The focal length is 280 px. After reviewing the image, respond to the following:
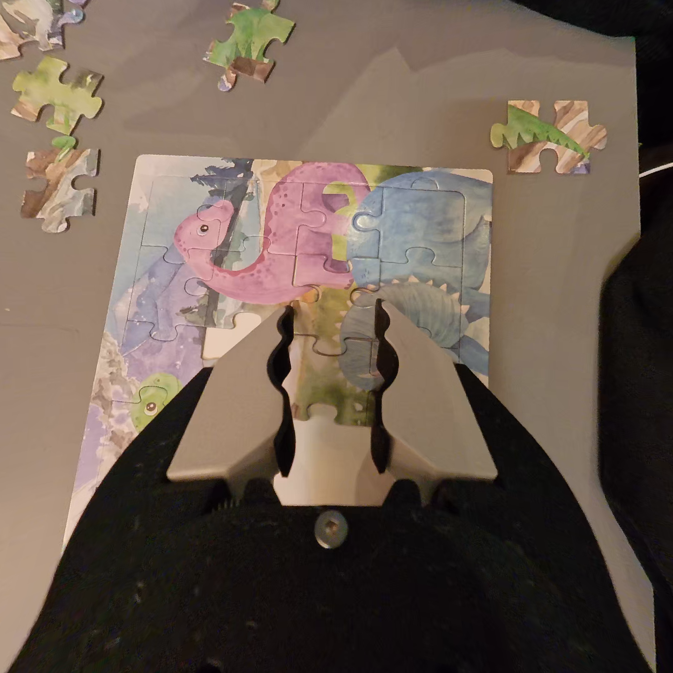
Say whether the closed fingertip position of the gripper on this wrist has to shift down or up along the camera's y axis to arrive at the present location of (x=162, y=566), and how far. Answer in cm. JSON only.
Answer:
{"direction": "down", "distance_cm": 5.1}

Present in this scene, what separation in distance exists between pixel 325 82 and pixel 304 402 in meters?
0.197

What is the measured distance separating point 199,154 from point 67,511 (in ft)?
0.711

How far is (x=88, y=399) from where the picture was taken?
159mm

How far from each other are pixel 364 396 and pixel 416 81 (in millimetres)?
194

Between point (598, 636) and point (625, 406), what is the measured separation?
13.4 cm

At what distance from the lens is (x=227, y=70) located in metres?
0.182

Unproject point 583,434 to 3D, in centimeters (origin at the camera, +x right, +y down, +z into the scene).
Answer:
(12.6, 5.0, 14.4)

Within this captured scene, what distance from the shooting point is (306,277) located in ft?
0.532

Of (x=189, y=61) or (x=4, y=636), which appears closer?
(x=4, y=636)

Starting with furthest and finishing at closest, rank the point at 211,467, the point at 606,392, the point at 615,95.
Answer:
the point at 615,95 > the point at 606,392 > the point at 211,467

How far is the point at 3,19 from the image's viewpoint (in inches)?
7.70

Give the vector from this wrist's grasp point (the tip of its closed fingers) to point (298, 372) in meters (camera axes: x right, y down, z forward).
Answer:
(-0.021, 0.034, 0.003)

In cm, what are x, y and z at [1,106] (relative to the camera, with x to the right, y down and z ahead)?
(-22.2, -15.3, 18.7)

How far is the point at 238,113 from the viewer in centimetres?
17.8

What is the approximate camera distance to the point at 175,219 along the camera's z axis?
0.561 feet

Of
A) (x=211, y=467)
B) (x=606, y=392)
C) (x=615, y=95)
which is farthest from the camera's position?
(x=615, y=95)

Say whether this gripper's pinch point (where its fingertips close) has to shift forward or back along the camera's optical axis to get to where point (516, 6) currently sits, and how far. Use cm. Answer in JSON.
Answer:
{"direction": "forward", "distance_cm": 2.4}

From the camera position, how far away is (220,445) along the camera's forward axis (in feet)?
0.226

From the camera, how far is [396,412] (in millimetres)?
78

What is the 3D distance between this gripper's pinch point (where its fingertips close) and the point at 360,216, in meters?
0.059

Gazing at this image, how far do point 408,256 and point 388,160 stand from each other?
0.200ft

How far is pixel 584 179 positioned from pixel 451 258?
89 millimetres

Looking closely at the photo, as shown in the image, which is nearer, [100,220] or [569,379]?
[569,379]

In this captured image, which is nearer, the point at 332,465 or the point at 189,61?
the point at 332,465

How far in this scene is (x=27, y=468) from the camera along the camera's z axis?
0.156 metres

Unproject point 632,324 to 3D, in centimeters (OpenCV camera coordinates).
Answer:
(14.3, -0.6, 13.7)
